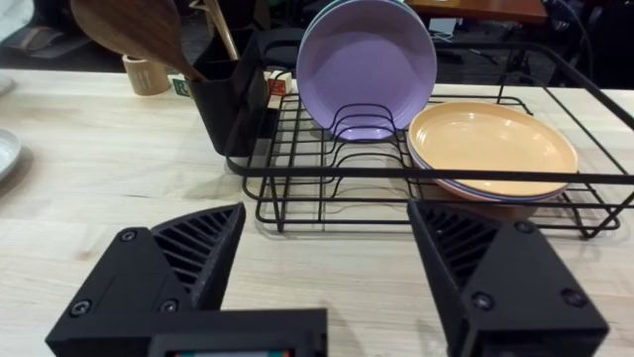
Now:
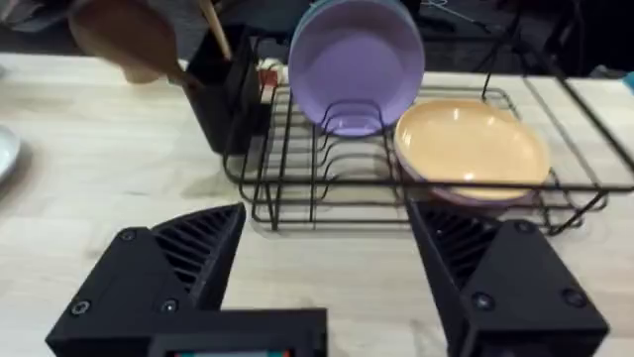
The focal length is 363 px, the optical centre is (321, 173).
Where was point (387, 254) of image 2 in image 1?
[404, 257]
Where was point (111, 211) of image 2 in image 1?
[108, 213]
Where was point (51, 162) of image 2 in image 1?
[51, 166]
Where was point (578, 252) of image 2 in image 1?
[617, 256]
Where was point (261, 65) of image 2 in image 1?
[269, 75]
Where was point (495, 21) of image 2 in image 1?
[502, 53]
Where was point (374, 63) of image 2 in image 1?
[385, 65]
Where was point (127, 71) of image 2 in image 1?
[136, 84]
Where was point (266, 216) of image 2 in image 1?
[272, 217]
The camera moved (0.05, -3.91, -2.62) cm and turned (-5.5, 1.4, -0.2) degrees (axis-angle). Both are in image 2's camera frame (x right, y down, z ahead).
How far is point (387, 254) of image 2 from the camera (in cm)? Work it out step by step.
Match in image 1: (404, 257)
Lens distortion: small
With the camera's turn undone = (404, 257) rotated by (5.5, -1.4, 0.2) degrees = (393, 221)
Disparity in y = 221 - 254 = -33 px
Pixels from centre = 221 - 173 = 48 px
Depth = (focal length × move down - pixels from centre × move ahead) / disparity = (363 × (-3.91) - 48 × (-2.62)) / (-33) = (-1419.33 - (-125.76)) / (-33) = -1293.57 / (-33) = 39.2 cm
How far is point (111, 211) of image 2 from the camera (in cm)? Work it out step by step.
Match in image 1: (108, 213)
Lens distortion: small
With the camera's turn undone = (108, 213) rotated by (5.5, -1.4, 0.2) degrees = (97, 178)
Disparity in y = 178 - 211 = -33 px
Pixels from centre = 178 - 173 = 5 px
Depth = (focal length × move down - pixels from centre × move ahead) / disparity = (363 × (-3.91) - 5 × (-2.62)) / (-33) = (-1419.33 - (-13.1)) / (-33) = -1406.23 / (-33) = 42.6 cm
